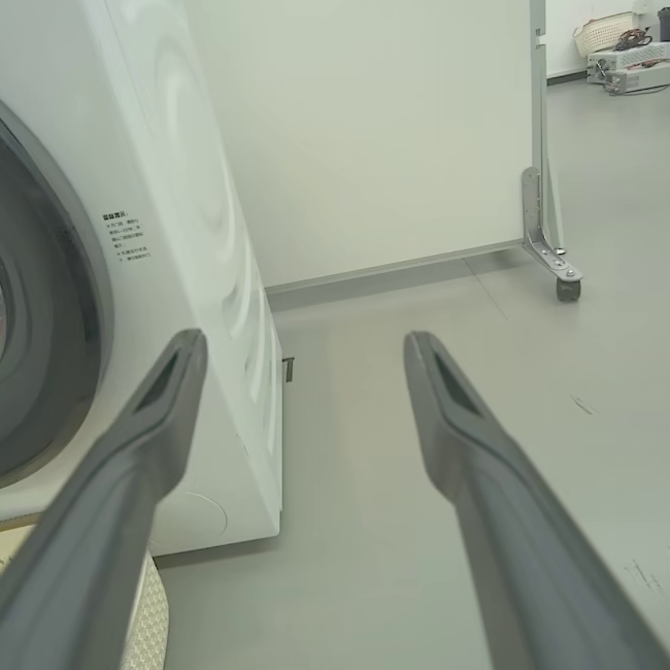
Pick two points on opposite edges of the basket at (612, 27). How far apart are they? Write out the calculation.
True size ≈ 31.6 cm
Opposite edges: (576, 45), (634, 18)
Size in pixels = sqrt((634 - 576)^2 + (45 - 18)^2) = 64 px
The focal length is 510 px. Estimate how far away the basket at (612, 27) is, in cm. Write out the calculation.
Distance = focal length * true size / size in pixels = 510 * 31.6 / 64 = 251.8 cm
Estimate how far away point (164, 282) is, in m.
0.45
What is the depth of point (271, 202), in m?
1.00
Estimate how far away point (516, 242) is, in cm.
103.9
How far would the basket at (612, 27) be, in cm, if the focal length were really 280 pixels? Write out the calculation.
Distance = focal length * true size / size in pixels = 280 * 31.6 / 64 = 138.2 cm
